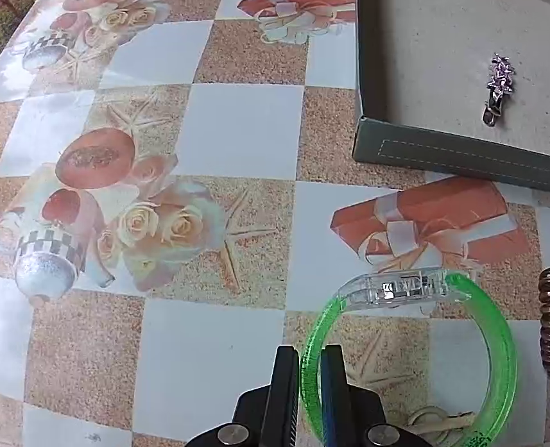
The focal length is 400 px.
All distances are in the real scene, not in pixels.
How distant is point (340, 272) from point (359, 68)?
9.8 centimetres

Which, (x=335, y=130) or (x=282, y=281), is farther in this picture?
(x=335, y=130)

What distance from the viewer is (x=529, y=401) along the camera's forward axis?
14.9 cm

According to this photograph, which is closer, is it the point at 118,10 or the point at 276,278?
the point at 276,278

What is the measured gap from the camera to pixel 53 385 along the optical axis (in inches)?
6.50

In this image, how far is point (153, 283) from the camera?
18.2 centimetres

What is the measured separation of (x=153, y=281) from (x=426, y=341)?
0.131 metres

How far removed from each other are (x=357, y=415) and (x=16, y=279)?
0.195 metres

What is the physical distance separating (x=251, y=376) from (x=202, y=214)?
8.1 centimetres

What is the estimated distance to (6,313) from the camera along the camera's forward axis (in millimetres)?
180

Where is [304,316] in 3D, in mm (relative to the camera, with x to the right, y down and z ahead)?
(13, 41, 173)

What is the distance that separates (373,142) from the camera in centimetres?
17.9

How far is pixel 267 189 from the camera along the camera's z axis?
0.645 ft

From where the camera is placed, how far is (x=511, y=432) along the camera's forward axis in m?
0.144

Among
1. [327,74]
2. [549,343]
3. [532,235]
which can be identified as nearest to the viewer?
[549,343]

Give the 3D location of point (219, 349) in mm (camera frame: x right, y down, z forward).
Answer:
(-25, 56, 169)

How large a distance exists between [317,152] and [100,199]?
119 millimetres

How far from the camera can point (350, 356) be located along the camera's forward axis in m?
0.165

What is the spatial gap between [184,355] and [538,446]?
0.179 meters

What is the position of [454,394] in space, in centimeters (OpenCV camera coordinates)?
(8.1, 7.7, 15.4)

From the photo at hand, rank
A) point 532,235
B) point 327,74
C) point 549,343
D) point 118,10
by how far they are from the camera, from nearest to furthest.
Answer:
1. point 549,343
2. point 532,235
3. point 327,74
4. point 118,10

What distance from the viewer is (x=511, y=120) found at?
0.666ft

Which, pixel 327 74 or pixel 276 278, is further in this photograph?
pixel 327 74
